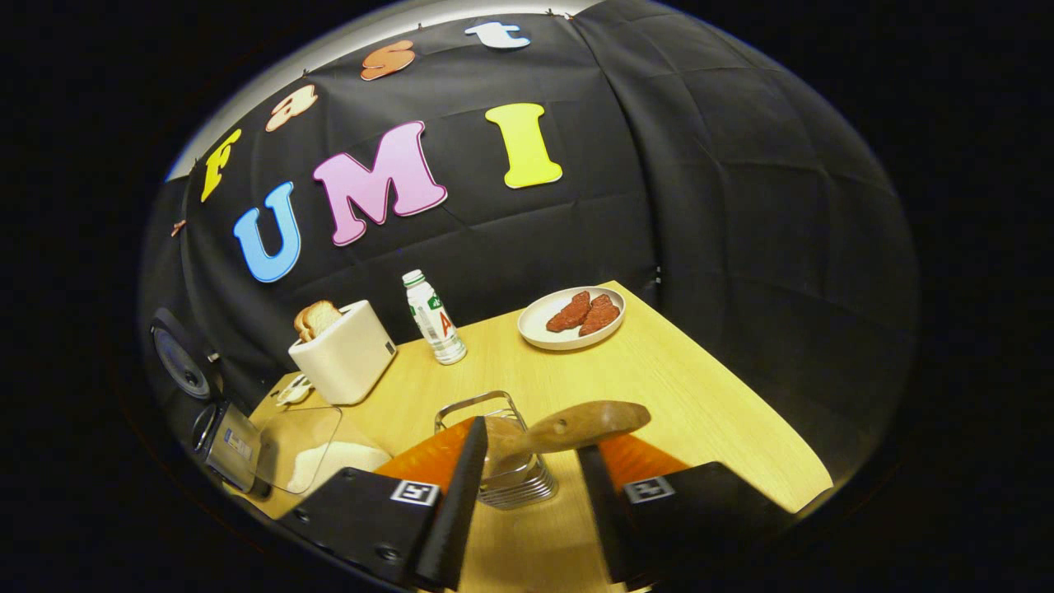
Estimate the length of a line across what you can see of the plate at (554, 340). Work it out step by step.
Actual size ≈ 20.5 cm
Edge pixels: (518, 330), (625, 307)
Size in pixels = √((625 − 518)² + (330 − 307)²) = 109 px
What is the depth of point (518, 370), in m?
0.416
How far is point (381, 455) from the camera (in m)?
0.252
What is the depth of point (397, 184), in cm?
58.5
